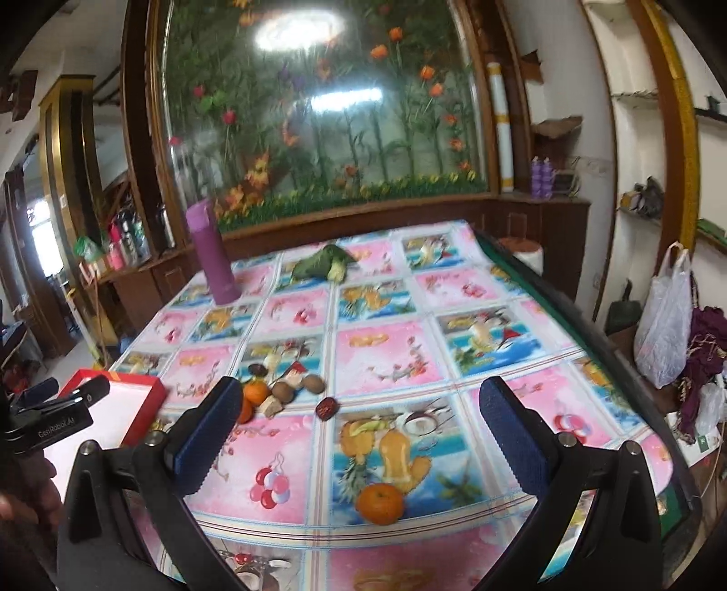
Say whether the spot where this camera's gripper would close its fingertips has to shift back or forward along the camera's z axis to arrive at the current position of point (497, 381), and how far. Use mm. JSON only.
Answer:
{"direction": "back", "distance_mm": 32}

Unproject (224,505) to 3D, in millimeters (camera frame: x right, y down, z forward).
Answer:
(-126, 190, 183)

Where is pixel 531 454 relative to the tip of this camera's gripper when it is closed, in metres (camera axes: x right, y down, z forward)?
(0.049, 0.009, -0.068)

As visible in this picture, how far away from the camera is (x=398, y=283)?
1.723 feet

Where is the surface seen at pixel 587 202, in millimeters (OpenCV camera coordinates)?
(1300, -555, 1136)

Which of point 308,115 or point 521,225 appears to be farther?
point 521,225

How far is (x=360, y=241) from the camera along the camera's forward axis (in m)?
0.669

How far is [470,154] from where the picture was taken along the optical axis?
1293 mm

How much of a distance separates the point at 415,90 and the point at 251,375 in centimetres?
149.2

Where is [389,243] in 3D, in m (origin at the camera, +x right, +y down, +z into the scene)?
(0.068, -0.131, 0.648)

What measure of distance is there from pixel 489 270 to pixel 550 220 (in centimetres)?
108.2

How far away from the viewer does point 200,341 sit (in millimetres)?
444

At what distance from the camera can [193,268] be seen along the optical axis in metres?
1.464

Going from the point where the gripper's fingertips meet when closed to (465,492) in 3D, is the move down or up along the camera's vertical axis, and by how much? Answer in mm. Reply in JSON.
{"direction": "down", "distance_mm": 120}

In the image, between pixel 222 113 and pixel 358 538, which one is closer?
pixel 358 538

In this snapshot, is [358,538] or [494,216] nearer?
[358,538]

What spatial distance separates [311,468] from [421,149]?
148.9 cm

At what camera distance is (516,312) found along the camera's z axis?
0.383m

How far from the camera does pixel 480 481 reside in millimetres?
181

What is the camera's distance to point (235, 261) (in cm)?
144.1

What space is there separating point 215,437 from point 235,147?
1565 mm

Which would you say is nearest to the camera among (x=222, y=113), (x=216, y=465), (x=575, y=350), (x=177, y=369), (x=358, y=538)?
(x=358, y=538)

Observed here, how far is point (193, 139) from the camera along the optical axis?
1180 mm

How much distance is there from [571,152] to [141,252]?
9.113 ft

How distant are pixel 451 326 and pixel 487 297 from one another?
107 millimetres

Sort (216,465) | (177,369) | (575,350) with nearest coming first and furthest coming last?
1. (216,465)
2. (575,350)
3. (177,369)

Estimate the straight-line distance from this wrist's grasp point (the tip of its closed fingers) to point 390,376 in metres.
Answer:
0.200
